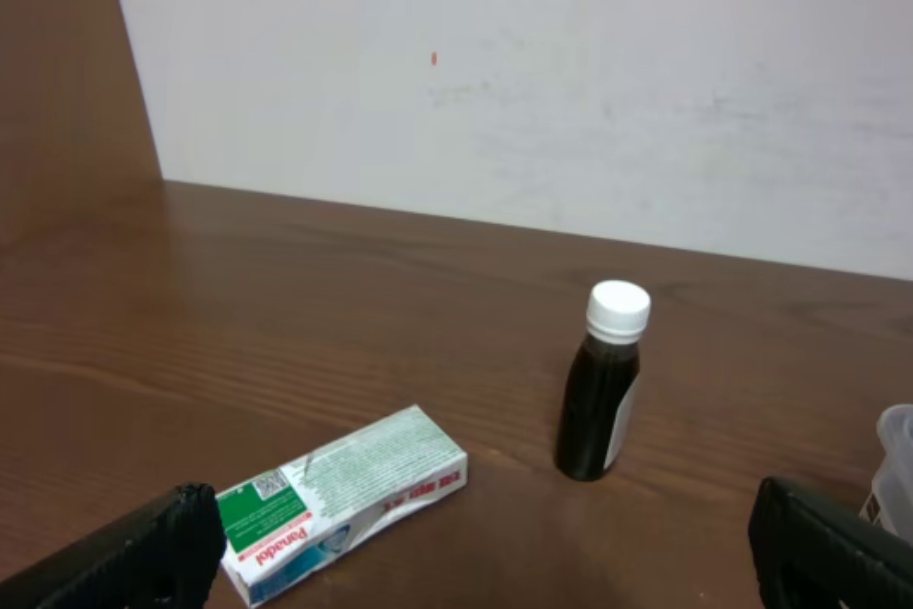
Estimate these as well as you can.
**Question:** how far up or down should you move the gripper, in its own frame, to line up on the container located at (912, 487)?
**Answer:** The TCP, moving up or down in the end effector's frame to center on the container located at (912, 487), needs to go 68 mm down.

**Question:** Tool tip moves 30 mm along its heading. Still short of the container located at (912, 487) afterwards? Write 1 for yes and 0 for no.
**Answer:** 1

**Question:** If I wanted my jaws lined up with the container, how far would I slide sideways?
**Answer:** Laterally, the container lies away from the gripper tips by 154 mm to the right.

